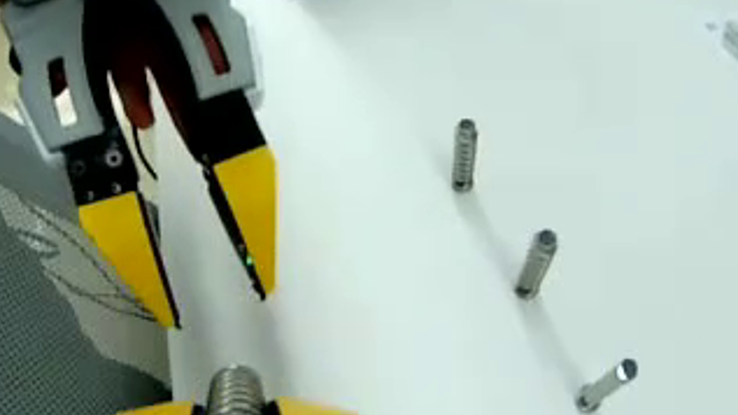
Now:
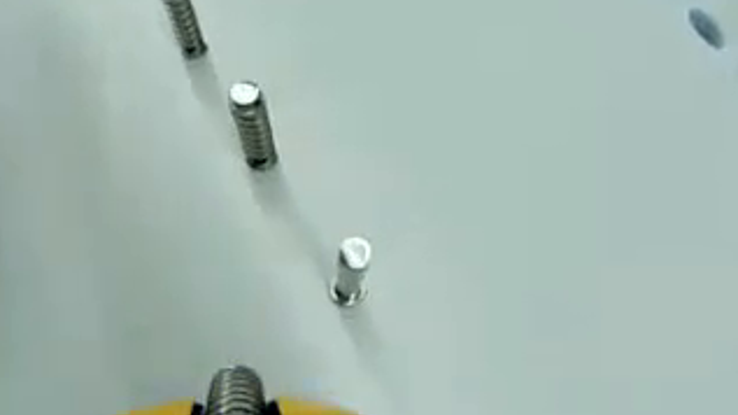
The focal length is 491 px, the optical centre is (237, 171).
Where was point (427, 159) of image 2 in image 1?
[643, 293]
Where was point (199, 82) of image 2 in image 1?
[468, 214]
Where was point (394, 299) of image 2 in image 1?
[617, 406]
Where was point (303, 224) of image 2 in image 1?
[555, 344]
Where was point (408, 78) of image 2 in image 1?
[629, 222]
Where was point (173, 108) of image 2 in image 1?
[445, 234]
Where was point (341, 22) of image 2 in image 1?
[576, 168]
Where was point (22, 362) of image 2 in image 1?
out of view
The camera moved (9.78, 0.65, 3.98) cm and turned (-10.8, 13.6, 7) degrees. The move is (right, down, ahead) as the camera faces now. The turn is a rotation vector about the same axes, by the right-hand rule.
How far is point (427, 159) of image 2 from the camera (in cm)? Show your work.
In image 1: (643, 293)
Lens distortion: too large to triangulate
Depth by eye: about 23.9 cm
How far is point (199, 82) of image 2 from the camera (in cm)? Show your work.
In image 1: (468, 214)
Lens distortion: too large to triangulate
Depth by eye: about 28.5 cm
